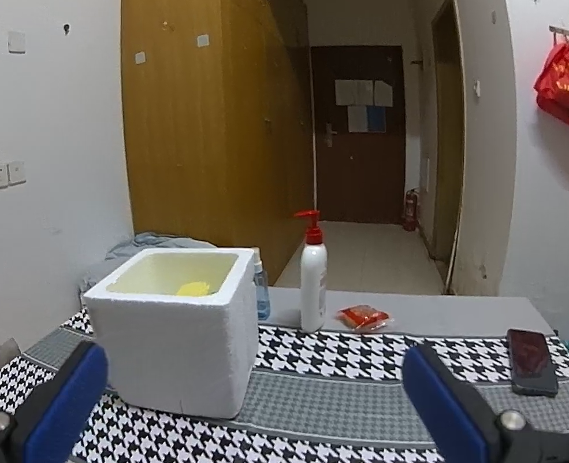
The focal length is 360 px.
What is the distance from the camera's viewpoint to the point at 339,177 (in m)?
4.078

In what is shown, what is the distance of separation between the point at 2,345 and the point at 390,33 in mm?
4327

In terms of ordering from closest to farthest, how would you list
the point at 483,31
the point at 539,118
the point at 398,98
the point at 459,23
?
the point at 539,118
the point at 483,31
the point at 459,23
the point at 398,98

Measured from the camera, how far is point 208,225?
1.740 metres

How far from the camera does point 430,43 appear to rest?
8.697 feet

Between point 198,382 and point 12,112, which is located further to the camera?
point 12,112

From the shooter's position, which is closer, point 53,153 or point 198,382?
point 198,382

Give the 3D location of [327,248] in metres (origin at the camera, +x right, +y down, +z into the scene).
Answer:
(0.411, 0.162, 3.335)

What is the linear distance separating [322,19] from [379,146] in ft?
5.381

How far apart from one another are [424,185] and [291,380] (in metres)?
3.362

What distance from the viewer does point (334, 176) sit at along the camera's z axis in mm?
4085

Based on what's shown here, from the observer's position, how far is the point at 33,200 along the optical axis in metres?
1.154

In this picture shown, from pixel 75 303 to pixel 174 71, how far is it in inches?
47.54

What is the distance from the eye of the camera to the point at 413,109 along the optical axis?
143.85 inches

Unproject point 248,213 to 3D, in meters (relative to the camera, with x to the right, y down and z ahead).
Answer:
(-0.201, -0.103, 1.957)

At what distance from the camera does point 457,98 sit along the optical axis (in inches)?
97.34

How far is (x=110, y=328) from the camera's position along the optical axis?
358 mm

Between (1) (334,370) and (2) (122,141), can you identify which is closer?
(1) (334,370)

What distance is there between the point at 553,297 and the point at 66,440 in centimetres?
182.2

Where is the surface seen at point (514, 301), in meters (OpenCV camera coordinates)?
(0.498, 0.144, 0.635)

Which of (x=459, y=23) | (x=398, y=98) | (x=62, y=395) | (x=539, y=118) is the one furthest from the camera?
(x=398, y=98)

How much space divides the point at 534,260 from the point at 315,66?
3301mm

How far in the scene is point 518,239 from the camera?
1.284 m
